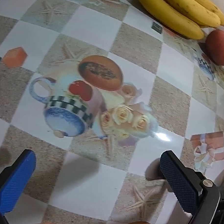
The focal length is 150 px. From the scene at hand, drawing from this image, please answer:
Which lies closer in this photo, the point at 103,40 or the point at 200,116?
the point at 103,40

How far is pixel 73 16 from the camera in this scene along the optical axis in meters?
0.168

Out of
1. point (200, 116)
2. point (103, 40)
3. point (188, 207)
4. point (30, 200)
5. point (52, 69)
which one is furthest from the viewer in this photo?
point (200, 116)

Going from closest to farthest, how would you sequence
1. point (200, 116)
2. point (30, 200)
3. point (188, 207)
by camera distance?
point (188, 207)
point (30, 200)
point (200, 116)

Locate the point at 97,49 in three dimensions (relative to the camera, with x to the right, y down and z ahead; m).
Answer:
(-0.017, -0.075, 0.168)

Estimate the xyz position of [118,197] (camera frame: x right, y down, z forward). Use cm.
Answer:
(0.9, 9.2, 14.3)

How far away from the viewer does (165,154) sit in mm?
109

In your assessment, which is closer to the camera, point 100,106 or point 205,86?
point 100,106

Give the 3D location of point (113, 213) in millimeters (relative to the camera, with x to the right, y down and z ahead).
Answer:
(5, 111, 138)

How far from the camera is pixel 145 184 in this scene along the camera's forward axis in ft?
0.506

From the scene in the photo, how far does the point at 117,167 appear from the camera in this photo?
0.150 metres

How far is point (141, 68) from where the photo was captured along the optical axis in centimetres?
18.0

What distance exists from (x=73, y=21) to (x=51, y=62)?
68 millimetres

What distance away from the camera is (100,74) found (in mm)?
164

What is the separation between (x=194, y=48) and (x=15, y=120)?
0.296m

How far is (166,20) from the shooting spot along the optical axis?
203 mm

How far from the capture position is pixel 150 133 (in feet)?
0.549

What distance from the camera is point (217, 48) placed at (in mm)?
209

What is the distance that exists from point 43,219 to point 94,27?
0.238 metres

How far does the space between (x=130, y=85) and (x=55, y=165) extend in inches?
4.70

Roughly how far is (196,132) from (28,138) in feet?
0.691

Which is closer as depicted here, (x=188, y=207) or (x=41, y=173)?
(x=188, y=207)

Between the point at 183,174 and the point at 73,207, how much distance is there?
4.37 inches
